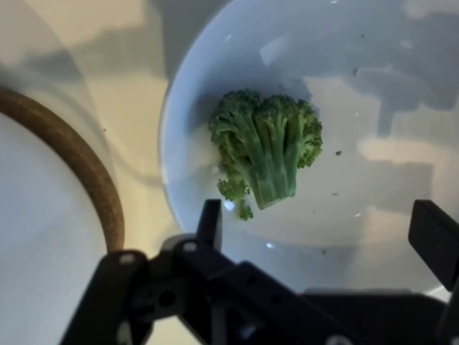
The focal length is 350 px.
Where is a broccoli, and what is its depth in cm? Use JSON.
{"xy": [264, 128], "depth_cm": 18.5}
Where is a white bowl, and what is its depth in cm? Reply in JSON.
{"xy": [415, 73], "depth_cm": 19.5}
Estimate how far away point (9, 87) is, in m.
0.207
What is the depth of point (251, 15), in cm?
16.0
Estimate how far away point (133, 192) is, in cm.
22.9
